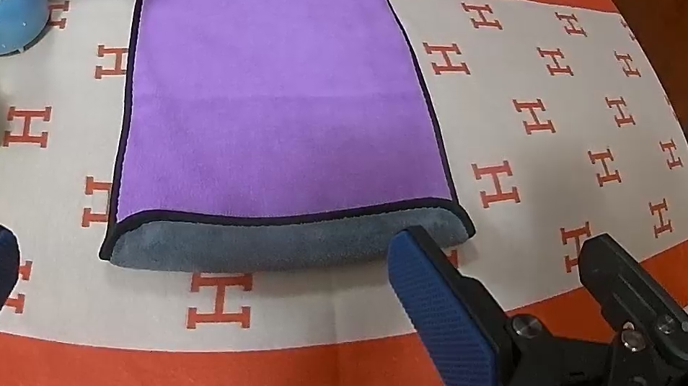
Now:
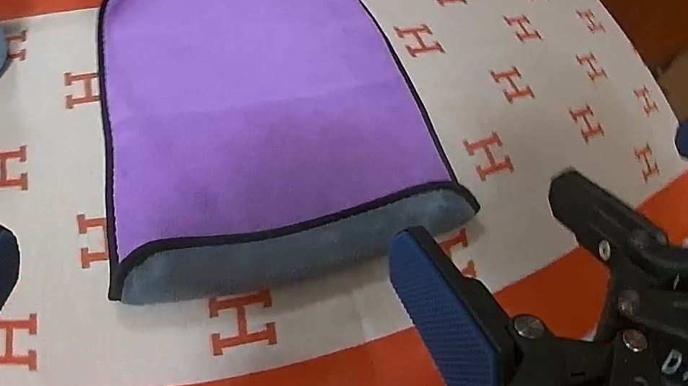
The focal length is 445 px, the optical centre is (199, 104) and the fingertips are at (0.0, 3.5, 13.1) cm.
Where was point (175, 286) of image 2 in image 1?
[163, 256]
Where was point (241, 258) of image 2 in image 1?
[231, 240]
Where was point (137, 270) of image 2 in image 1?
[130, 234]
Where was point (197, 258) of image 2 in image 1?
[189, 233]
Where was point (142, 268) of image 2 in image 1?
[135, 234]
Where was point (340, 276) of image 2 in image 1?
[323, 274]
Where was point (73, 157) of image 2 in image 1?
[93, 123]
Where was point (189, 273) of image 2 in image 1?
[179, 245]
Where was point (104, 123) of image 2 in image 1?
[127, 96]
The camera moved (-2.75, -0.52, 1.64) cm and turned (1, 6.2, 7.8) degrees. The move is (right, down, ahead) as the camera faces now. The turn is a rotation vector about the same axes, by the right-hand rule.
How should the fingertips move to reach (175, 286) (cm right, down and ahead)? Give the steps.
In image 1: (163, 256)
Lens distortion: small
Without the rotation = (163, 256) rotated by (-1, -6.2, -7.8) degrees = (136, 273)
Shift in x = 136 - 175 = -39 px
Pixels from centre = 136 - 199 = -63 px
Depth = (focal length · move right - pixels from centre · move ahead) / shift = (445 · (-2.75) - (-63) · 1.64) / (-39) = (-1223.75 - (-103.32)) / (-39) = -1120.43 / (-39) = 28.7 cm
Right of the camera ≈ -1.6 cm
Down from the camera ≈ 12.5 cm
Offset = (right, down, depth) - fingertips = (-1.6, 12.5, 28.7) - (0.0, 3.5, 13.1) = (-1.6, 9.0, 15.6) cm
Would the fingertips close on that exact spot? no
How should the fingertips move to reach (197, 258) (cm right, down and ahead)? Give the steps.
In image 1: (189, 233)
Lens distortion: small
Without the rotation = (189, 233) rotated by (-1, -6.2, -7.8) degrees = (159, 246)
Shift in x = 159 - 197 = -38 px
Pixels from centre = 159 - 199 = -40 px
Depth = (focal length · move right - pixels from centre · move ahead) / shift = (445 · (-2.75) - (-40) · 1.64) / (-38) = (-1223.75 - (-65.6)) / (-38) = -1158.15 / (-38) = 30.5 cm
Right of the camera ≈ -0.1 cm
Down from the camera ≈ 11.1 cm
Offset = (right, down, depth) - fingertips = (-0.1, 11.1, 30.5) - (0.0, 3.5, 13.1) = (-0.1, 7.6, 17.4) cm
Would the fingertips close on that exact spot? no
